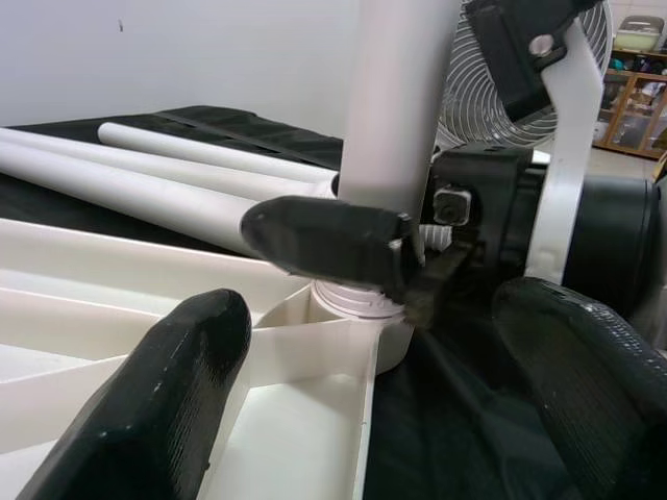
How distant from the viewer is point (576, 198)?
0.372 feet

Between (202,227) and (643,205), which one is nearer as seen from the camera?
(643,205)

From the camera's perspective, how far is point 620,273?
0.377 ft

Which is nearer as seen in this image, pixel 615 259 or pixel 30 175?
pixel 615 259

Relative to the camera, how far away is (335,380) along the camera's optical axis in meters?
0.178

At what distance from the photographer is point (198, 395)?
6.9cm

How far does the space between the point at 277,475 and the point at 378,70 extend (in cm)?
13.9

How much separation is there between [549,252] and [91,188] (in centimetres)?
30.0

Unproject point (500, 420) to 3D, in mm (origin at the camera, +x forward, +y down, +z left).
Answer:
(189, 77, -73)

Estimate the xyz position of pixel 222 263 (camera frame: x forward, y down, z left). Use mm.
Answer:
(199, 6, 54)

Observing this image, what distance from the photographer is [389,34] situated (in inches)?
5.06

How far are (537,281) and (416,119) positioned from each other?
7.0cm

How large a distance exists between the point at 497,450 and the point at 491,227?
0.103m

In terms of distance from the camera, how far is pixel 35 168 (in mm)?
322

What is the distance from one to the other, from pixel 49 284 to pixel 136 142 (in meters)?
0.274

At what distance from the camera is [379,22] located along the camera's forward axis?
130 millimetres

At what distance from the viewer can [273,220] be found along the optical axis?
0.127 meters

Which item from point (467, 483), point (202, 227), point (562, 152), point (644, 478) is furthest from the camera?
point (202, 227)

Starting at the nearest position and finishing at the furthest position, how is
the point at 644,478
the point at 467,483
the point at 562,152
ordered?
1. the point at 644,478
2. the point at 562,152
3. the point at 467,483

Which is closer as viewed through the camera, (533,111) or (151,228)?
(533,111)

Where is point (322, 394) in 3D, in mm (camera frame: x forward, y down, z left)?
(172, 59, 6)

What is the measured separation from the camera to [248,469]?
14.4 cm

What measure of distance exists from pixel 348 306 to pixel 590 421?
0.107m
